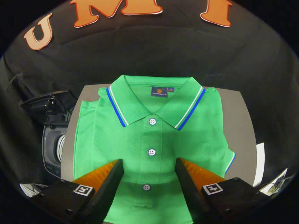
Of the surface at <100, 74> and the smooth grey tabletop at <239, 126>, which is a longer way from the camera? Answer: surface at <100, 74>
Which is at a greater distance from the camera, the surface at <233, 122> or the surface at <60, 143>? Answer: surface at <60, 143>
The surface at <215, 68> and the surface at <134, 158>: which of them is farther from the lens? Answer: surface at <215, 68>
Find the depth of the surface at <134, 103>. Give it in cm. Leave out the unit. Answer: 19.7
How far is it from the surface at <233, 122> over to the surface at <134, 103> in cm? Leave out the unit. Answer: 22.8
Distance between the surface at <60, 143> and the smooth grey tabletop at <239, 126> please
Give it in cm. Leave out the unit. Answer: 82.3
